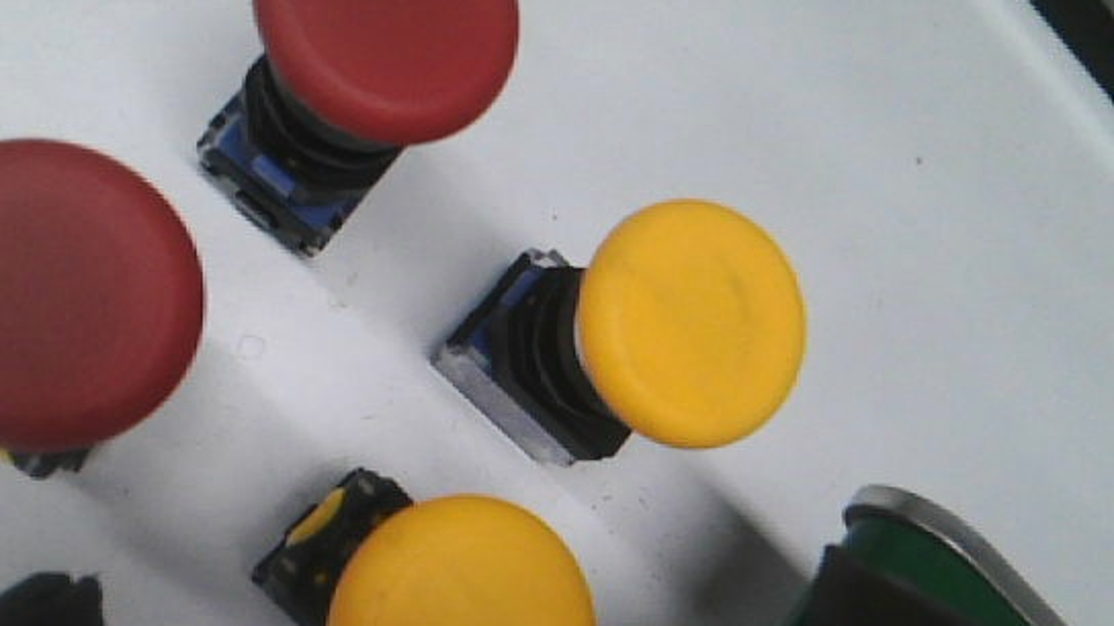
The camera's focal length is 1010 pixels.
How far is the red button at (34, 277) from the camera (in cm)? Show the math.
Actual span: about 3.9 cm
Edges: (34, 140), (34, 451)
Span in the image = 451 - 140 = 311 px
Distance from the camera = focal length * actual span / span in the image = 1010 * 3.9 / 311 = 12.7 cm
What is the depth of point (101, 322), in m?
0.13
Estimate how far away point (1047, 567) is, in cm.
26.5
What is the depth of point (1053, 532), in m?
0.27
